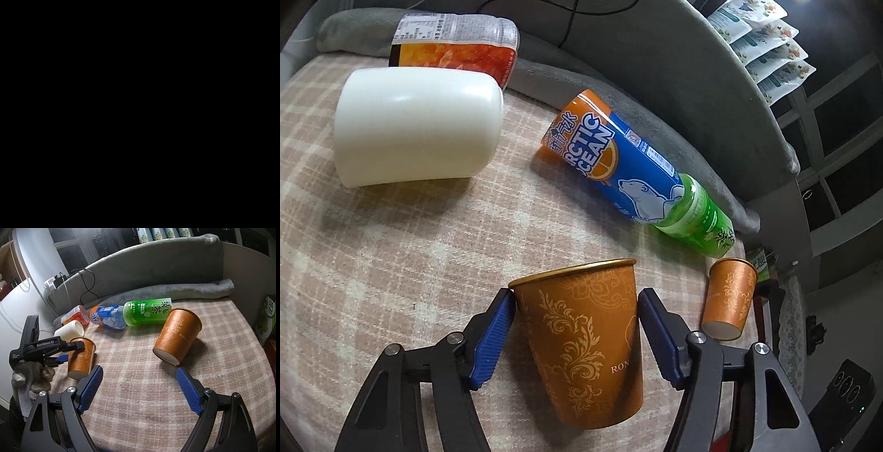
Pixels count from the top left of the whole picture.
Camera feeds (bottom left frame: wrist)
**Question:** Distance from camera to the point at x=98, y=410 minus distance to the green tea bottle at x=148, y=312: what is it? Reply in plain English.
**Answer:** Depth difference is -72 mm.

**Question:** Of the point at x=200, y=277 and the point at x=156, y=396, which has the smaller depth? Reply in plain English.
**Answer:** The point at x=156, y=396 is closest.

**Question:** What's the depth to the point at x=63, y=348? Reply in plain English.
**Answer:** About 172 mm from the camera.

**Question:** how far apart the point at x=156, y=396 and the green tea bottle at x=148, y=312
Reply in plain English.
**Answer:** They're about 169 mm apart.

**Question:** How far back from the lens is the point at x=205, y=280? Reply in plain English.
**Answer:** 279 mm or so.

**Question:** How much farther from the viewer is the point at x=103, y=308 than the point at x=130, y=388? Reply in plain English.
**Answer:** Looks like 110 mm.

